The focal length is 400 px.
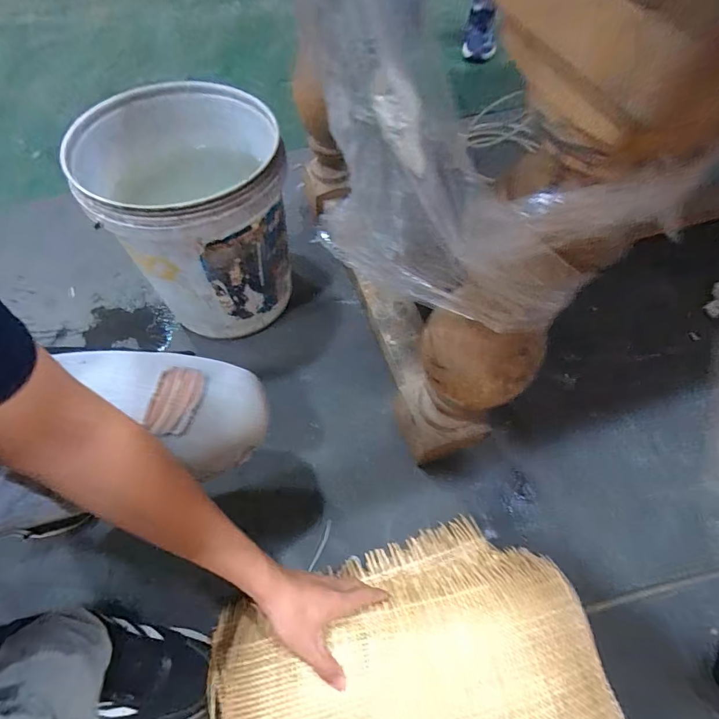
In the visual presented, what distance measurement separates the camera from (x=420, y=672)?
439mm

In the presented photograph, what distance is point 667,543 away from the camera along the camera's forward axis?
0.659m

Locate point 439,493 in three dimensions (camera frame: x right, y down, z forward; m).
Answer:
(0.137, 0.228, 0.677)

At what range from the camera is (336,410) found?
75.7cm

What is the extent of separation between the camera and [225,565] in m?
0.409

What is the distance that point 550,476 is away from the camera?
711 millimetres

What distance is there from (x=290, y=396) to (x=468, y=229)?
544 millimetres

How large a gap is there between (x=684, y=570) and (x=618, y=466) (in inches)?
6.86

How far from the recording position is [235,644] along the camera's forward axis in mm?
463

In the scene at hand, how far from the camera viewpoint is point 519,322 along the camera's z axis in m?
0.367

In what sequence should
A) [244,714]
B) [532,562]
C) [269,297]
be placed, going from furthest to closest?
[269,297] → [532,562] → [244,714]

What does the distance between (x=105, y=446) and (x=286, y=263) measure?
0.506m

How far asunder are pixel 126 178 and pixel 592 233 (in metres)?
0.771

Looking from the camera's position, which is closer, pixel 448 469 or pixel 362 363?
pixel 448 469

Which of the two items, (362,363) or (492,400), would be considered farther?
(362,363)

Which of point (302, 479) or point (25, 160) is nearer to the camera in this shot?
point (302, 479)

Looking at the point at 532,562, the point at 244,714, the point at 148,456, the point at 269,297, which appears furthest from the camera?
the point at 269,297

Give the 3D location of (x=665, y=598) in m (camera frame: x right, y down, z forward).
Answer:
(0.472, 0.368, 0.612)

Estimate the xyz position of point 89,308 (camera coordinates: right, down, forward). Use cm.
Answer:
(-58.4, -11.1, 85.9)

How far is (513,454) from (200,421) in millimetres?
540

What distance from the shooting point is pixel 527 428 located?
0.736 meters

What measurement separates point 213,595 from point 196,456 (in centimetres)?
30.3

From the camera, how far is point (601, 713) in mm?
430
